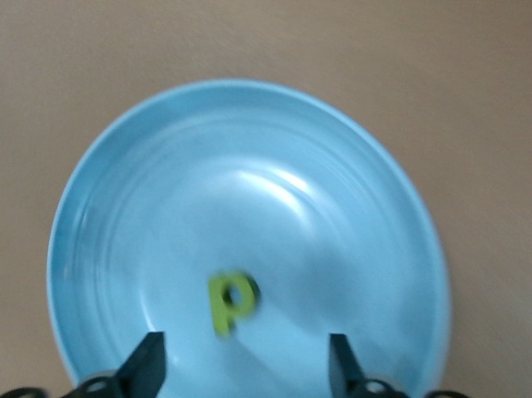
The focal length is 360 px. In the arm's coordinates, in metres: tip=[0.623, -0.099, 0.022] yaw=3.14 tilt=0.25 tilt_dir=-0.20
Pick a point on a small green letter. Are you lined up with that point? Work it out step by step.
Small green letter: at (227, 309)
Spot straight below the gripper: (259, 342)
Offset right in the image ~ -0.016 m
Offset up in the image ~ 0.017 m
Image right, in the arm's axes = (cos(yaw), sin(yaw)) = (cos(3.14), sin(3.14)) = (-1.000, 0.002)
Image up, in the arm's axes = (-sin(yaw), cos(yaw)) = (-0.002, -1.000)
Move = offset right * image right + offset up * image up = -0.016 * (-1.000, 0.002) + 0.017 * (-0.002, -1.000) = (0.016, -0.017) m
New position = tip + move = (0.623, -0.099) + (0.016, -0.017) = (0.639, -0.116) m
Distance to move = sqrt(0.016**2 + (-0.017)**2) = 0.023 m
Lined up (within 0.02 m)? 0.023 >= 0.02, so no
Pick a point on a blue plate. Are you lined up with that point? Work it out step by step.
Blue plate: at (223, 175)
Spot straight below the gripper: (259, 342)
Offset right in the image ~ -0.016 m
Offset up in the image ~ 0.087 m
Image right, in the arm's axes = (cos(yaw), sin(yaw)) = (cos(3.14), sin(3.14)) = (-1.000, 0.002)
Image up, in the arm's axes = (-sin(yaw), cos(yaw)) = (-0.002, -1.000)
Move = offset right * image right + offset up * image up = -0.016 * (-1.000, 0.002) + 0.087 * (-0.002, -1.000) = (0.016, -0.087) m
New position = tip + move = (0.623, -0.099) + (0.016, -0.087) = (0.639, -0.186) m
Distance to move = sqrt(0.016**2 + (-0.087)**2) = 0.088 m
Lined up (within 0.02 m)? 0.088 >= 0.02, so no
